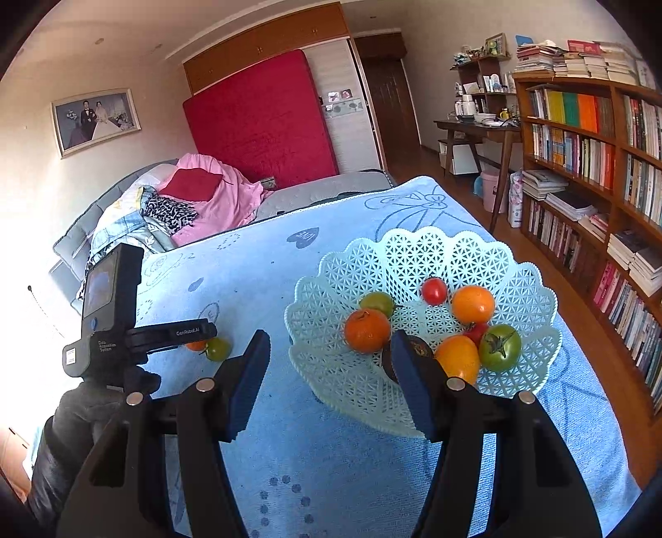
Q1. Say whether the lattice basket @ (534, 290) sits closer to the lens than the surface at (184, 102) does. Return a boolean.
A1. True

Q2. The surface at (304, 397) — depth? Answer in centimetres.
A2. Approximately 20.0 centimeters.

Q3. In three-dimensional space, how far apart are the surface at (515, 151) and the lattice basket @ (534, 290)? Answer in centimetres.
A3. Approximately 201.6 centimeters.

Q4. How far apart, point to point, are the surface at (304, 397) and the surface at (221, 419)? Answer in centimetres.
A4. Approximately 15.1 centimeters.

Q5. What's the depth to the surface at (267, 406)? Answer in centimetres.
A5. Approximately 20.2 centimeters.

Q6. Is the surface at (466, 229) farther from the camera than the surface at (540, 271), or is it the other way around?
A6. The surface at (540, 271).

